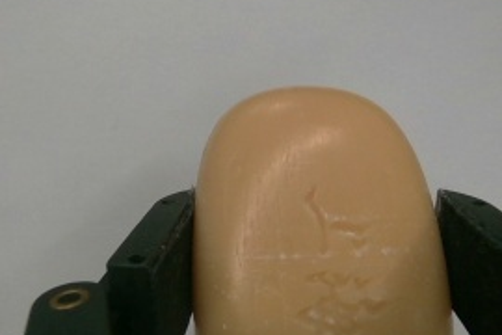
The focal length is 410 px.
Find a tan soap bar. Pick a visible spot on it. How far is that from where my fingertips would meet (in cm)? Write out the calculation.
Where the fingertips would meet: at (309, 222), depth ≈ 11.4 cm
Tan soap bar: at (322, 300), depth ≈ 7.8 cm
Forward = object depth − fingertip depth = 7.8 − 11.4 = -3.6 cm
Right of the fingertips ≈ 0.0 cm
Down from the fingertips ≈ 1.3 cm
Total distance = √(forward² + right² + down²) = √((-3.6)² + 0.0² + 1.3²) = 3.8 cm
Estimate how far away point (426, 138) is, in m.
0.210
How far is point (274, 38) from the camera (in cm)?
24.4
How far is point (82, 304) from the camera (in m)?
0.065
